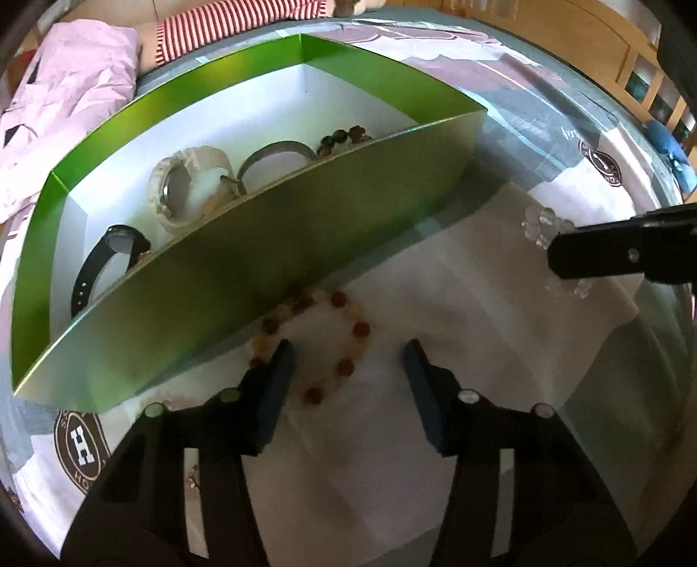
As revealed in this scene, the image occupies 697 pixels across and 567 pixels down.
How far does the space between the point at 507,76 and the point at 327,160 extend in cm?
48.2

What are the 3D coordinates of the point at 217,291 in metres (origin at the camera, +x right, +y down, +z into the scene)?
(-0.050, 0.005, 0.094)

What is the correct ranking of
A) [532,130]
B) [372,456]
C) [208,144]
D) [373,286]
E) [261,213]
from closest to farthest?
[261,213]
[372,456]
[373,286]
[208,144]
[532,130]

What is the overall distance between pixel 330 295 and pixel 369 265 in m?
0.03

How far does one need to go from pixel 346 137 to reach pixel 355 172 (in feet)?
0.39

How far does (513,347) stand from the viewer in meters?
0.12

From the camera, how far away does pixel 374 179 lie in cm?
9.9

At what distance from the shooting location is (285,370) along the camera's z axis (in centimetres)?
10.5

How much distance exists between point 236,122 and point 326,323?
213 millimetres

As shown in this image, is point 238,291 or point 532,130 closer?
point 238,291

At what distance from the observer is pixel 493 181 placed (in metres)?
0.17

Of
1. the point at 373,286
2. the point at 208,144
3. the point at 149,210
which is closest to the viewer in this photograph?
the point at 373,286

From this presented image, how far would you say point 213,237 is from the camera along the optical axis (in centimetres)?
7.3

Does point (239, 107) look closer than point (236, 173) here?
No

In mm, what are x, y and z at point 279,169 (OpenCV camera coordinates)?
(-48, -76, 174)

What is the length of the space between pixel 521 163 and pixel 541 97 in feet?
0.90

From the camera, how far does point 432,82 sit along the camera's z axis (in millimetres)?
115

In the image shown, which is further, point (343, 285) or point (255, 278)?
point (343, 285)

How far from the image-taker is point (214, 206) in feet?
0.45

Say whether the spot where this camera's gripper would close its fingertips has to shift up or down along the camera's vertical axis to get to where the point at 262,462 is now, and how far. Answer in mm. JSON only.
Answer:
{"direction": "down", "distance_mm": 50}

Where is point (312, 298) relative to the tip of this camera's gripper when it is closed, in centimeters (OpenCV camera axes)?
(-1.8, -2.5, 0.3)

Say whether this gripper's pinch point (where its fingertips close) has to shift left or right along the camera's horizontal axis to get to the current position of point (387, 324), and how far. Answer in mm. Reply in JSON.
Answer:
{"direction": "right", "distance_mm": 19}

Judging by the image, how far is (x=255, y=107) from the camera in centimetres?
21.6

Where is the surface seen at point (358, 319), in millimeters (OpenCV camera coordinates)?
(5, 20, 129)

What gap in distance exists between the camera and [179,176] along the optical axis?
0.469 feet

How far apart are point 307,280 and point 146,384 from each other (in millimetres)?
111

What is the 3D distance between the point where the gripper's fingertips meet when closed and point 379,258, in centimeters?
5.0
